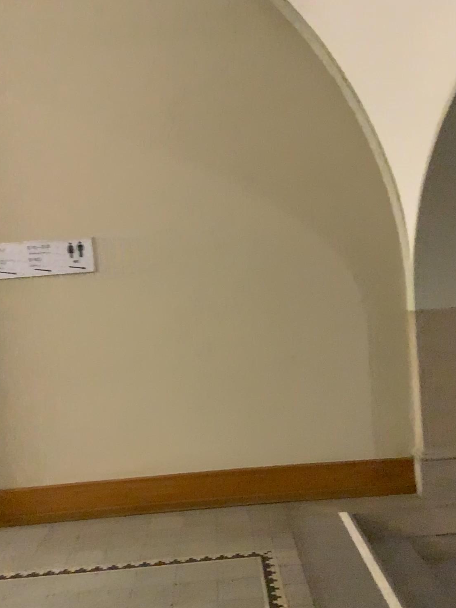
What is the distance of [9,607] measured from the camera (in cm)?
291

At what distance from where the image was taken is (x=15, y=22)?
3953 millimetres

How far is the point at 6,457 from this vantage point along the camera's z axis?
4.07 meters

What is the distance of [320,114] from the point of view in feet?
13.2

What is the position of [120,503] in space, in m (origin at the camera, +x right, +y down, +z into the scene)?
(-0.67, 1.24, 4.02)

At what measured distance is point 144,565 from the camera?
3.27 metres

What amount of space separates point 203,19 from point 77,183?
1244 millimetres

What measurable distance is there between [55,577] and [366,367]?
2.16 meters

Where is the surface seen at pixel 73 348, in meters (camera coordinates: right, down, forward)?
(-0.96, 0.28, 4.05)

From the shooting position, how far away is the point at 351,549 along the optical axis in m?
3.25

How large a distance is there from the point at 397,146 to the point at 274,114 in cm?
82

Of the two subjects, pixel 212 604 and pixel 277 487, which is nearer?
pixel 212 604

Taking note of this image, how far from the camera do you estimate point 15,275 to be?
401cm

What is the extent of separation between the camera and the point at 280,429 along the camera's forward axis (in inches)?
161

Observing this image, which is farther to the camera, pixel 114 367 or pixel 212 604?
pixel 114 367

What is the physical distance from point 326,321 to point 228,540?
144cm

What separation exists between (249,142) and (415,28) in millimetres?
1272

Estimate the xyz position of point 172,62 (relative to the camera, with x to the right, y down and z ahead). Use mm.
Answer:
(-335, -1458, 3985)

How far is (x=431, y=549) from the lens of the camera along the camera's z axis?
3.81 metres

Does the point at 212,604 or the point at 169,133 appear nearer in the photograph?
the point at 212,604

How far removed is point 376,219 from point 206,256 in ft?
3.49
